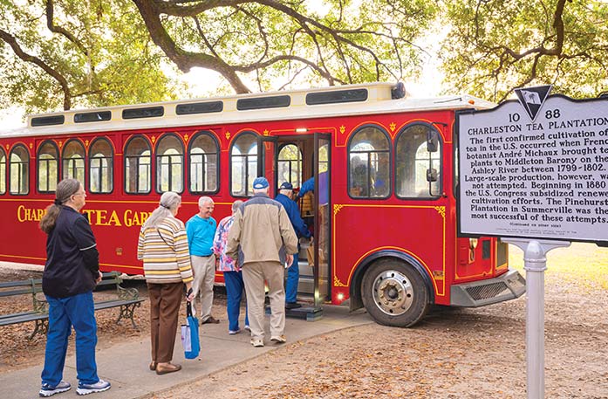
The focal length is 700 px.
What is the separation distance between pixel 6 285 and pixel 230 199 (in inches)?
145

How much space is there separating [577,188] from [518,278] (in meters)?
5.93

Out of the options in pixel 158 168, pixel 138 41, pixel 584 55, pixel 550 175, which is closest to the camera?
pixel 550 175

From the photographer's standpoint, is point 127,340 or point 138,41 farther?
point 138,41

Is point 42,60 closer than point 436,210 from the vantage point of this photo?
No

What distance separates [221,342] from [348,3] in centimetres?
1382

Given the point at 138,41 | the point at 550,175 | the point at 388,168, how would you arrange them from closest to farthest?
the point at 550,175
the point at 388,168
the point at 138,41

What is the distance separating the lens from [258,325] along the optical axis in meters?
7.93

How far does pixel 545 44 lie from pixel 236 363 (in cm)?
1471

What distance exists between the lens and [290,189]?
30.3 feet

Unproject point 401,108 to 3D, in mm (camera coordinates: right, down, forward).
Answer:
(1261, -1171, 9078)

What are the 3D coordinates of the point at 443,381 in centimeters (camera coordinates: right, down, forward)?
(130, 170, 656)

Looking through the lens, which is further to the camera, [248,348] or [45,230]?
[248,348]

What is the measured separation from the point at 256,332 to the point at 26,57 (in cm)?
1669

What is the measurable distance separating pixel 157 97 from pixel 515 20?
40.7 feet

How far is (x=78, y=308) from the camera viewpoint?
603cm

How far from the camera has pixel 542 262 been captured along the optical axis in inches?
180

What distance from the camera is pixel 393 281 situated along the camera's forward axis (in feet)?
29.9

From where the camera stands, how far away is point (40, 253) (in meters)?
13.5

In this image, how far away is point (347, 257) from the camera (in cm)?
956

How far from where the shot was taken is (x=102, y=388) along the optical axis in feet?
20.2

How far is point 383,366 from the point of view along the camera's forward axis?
7113 millimetres

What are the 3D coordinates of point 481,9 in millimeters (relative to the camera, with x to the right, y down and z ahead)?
(4319, -4615, 17062)
